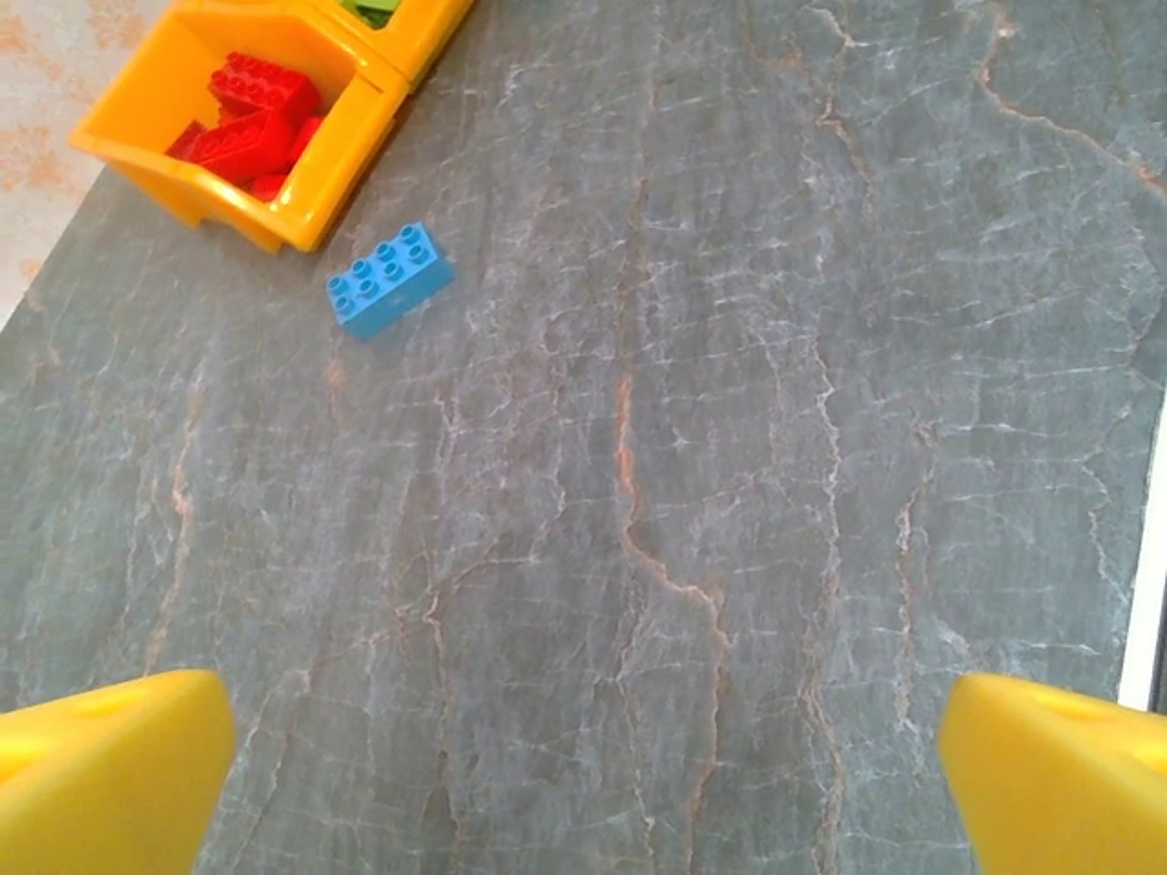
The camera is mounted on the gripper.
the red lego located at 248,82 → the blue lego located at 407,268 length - 7.5 in
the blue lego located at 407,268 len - 2.6 in
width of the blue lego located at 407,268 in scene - 1.4 in
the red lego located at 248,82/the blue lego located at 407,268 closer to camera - The blue lego
